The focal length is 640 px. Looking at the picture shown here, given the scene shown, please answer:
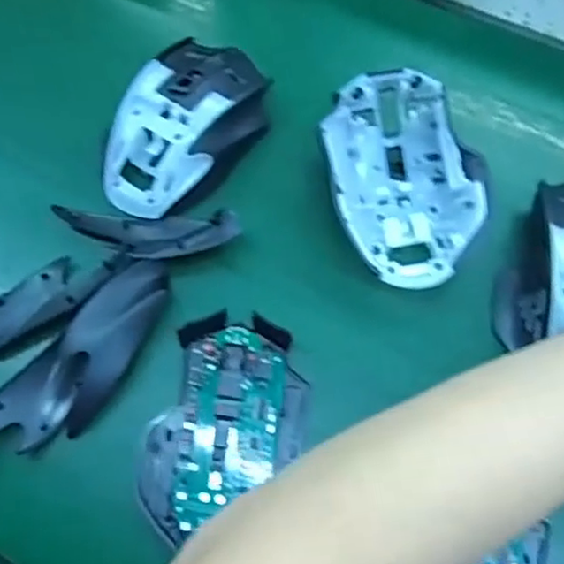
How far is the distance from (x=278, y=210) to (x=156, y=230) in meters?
0.070

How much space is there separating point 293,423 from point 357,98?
0.173 metres

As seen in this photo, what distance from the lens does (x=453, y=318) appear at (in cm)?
34.5

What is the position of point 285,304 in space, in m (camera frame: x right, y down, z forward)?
(0.002, 0.012, 0.346)

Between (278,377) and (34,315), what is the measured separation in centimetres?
13.3

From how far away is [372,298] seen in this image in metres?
0.354

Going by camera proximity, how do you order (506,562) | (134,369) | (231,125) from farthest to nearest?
(231,125) → (134,369) → (506,562)

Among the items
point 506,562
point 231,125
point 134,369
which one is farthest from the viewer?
point 231,125

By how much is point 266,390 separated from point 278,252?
8.0 cm

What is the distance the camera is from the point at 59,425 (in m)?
0.312

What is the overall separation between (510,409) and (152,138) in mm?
230

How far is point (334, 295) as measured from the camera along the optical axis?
0.353 metres

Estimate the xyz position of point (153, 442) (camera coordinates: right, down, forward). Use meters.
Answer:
(-0.063, 0.078, 0.307)

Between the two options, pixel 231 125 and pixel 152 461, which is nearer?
pixel 152 461

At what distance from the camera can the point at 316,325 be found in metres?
0.344

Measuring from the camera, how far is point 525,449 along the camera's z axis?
20.5 centimetres

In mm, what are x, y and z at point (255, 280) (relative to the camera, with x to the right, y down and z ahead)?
(-15, -1, 347)

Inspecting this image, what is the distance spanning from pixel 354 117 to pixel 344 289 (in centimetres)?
9.3

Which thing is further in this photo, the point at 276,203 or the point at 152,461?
the point at 276,203

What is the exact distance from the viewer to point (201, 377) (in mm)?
314

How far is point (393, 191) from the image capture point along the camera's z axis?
0.352 m

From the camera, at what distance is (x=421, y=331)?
345 mm
